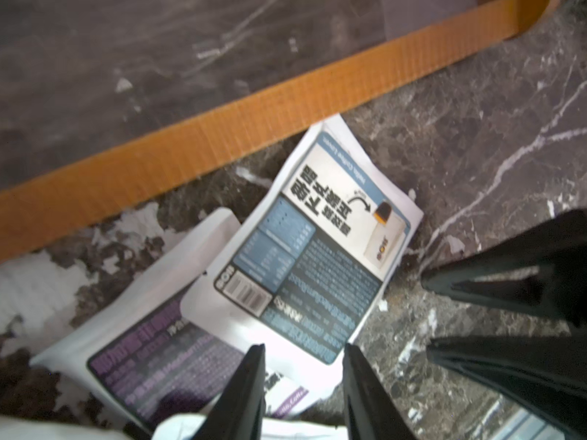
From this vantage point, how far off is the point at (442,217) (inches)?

~6.6 in

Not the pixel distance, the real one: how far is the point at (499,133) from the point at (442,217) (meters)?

~0.075 m

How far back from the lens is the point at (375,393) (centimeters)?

~6.8 cm

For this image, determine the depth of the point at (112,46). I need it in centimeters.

~10.6 cm

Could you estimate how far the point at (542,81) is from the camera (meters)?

~0.180 m

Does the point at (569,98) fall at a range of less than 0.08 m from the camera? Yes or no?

No

